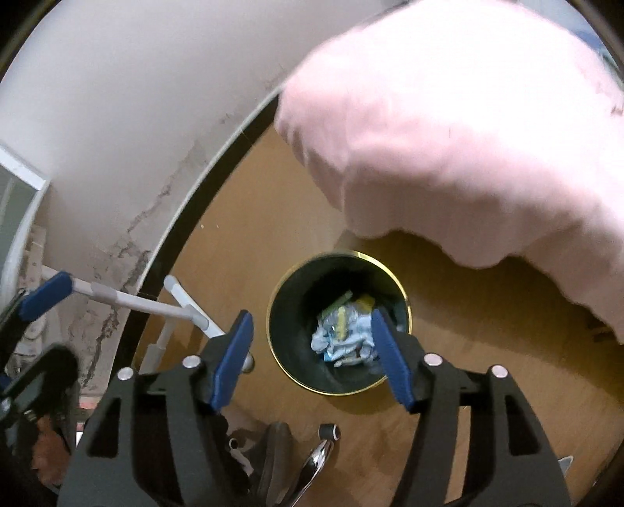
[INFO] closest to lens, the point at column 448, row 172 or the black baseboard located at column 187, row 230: point at column 448, row 172
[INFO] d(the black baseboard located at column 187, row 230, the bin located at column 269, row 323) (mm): 697
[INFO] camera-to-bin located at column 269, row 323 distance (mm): 410
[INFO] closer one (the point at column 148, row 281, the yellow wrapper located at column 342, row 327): yellow wrapper located at column 342, row 327
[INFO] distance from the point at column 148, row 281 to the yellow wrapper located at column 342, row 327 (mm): 800
